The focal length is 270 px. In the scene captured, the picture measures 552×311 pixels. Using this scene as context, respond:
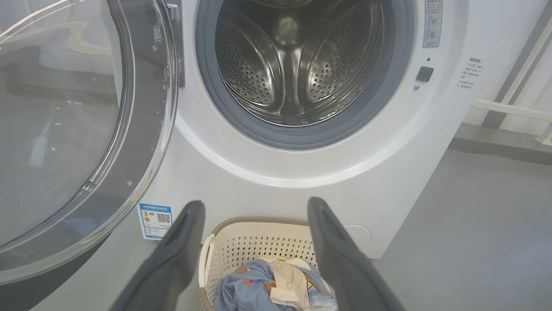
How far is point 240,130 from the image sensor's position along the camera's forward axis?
0.464m

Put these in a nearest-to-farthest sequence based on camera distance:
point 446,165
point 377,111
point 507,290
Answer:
point 377,111
point 507,290
point 446,165

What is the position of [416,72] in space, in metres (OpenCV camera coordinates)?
(0.216, -0.128, 0.426)

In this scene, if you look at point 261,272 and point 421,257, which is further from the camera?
point 421,257

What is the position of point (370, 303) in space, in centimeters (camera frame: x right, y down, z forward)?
(2.3, 3.6, 6.7)

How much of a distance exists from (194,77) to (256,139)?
14.5 cm

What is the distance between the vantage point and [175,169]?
47.6cm

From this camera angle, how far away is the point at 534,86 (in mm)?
1180

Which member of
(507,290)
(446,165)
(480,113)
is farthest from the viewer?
(480,113)

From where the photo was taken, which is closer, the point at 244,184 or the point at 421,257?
the point at 244,184

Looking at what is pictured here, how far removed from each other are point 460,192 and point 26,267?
3.874 feet

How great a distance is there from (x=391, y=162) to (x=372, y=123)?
80 millimetres

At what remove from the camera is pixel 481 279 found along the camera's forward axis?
26.00 inches

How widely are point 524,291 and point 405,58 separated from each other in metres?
0.668

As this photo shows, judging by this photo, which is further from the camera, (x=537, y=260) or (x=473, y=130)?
(x=473, y=130)

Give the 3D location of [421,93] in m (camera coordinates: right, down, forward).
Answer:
(0.232, -0.099, 0.443)

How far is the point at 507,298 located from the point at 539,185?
807 mm

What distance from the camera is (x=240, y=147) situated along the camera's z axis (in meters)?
0.481

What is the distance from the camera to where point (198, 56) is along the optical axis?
39.5cm

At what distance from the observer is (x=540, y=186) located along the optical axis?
1137 millimetres

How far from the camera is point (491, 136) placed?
136.4 cm

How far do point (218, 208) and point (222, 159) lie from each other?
10.9 cm

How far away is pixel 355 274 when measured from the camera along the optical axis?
7.3 cm
